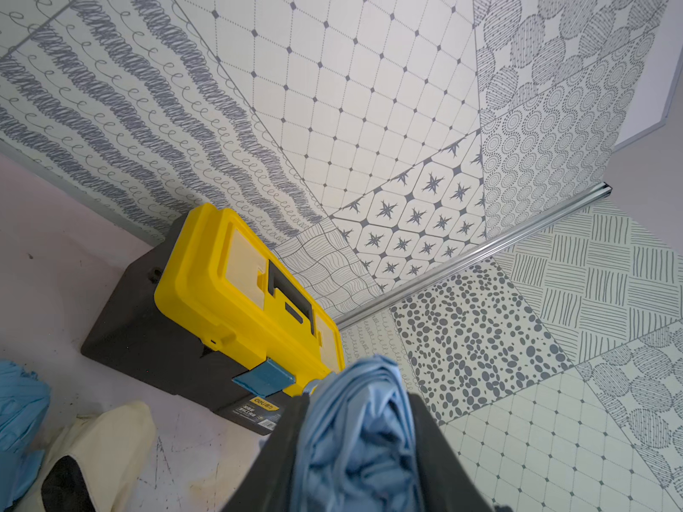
Which lies at the greater depth: the spot at pixel (x=20, y=430) or the spot at pixel (x=73, y=48)?

Of the spot at pixel (x=20, y=430) and the spot at pixel (x=73, y=48), the one farther from the camera is the spot at pixel (x=73, y=48).

What's the distance from my viewpoint to the spot at pixel (x=597, y=227)?

The spot at pixel (x=597, y=227) sits 732 mm from the camera.

What distance is the spot at pixel (x=178, y=363) from the camera at?

The depth of the spot at pixel (x=178, y=363) is 359 mm.

Please compute the straight-line distance between the spot at pixel (x=73, y=48) and the spot at pixel (x=20, y=430).

The spot at pixel (x=20, y=430) lies at a distance from the spot at pixel (x=73, y=48) of about 358 mm.

How much distance separates the camera from the spot at pixel (x=250, y=119)?

Seen from the camera, the spot at pixel (x=250, y=119) lies at a depth of 426 mm.

Can you tell how far the spot at pixel (x=112, y=303) is from the camera?

Relative to the camera, the spot at pixel (x=112, y=303) sits at a depth of 366 mm.

